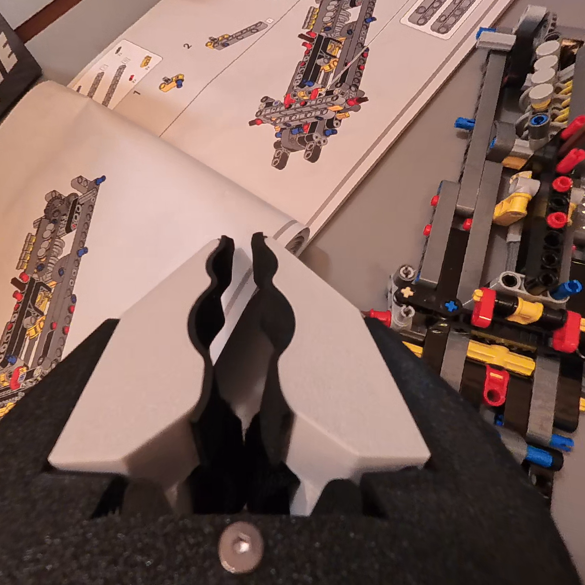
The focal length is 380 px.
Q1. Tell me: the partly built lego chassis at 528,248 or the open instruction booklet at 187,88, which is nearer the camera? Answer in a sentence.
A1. Measured from the camera, the closer of the partly built lego chassis at 528,248 and the open instruction booklet at 187,88 is the partly built lego chassis.

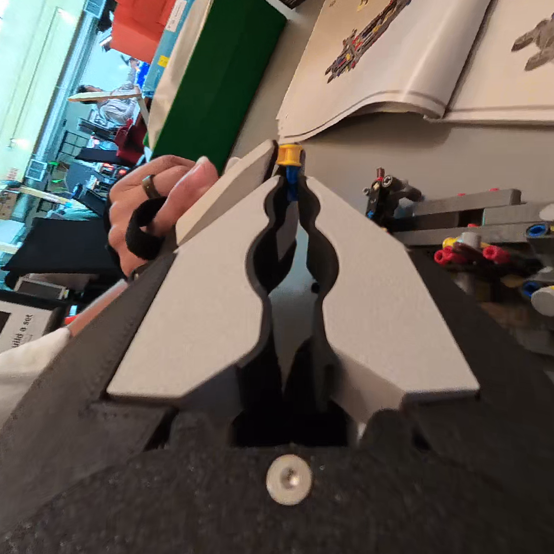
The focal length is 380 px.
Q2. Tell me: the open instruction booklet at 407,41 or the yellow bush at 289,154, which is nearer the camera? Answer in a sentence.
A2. Measured from the camera, the closer of the open instruction booklet at 407,41 and the yellow bush at 289,154 is the yellow bush.

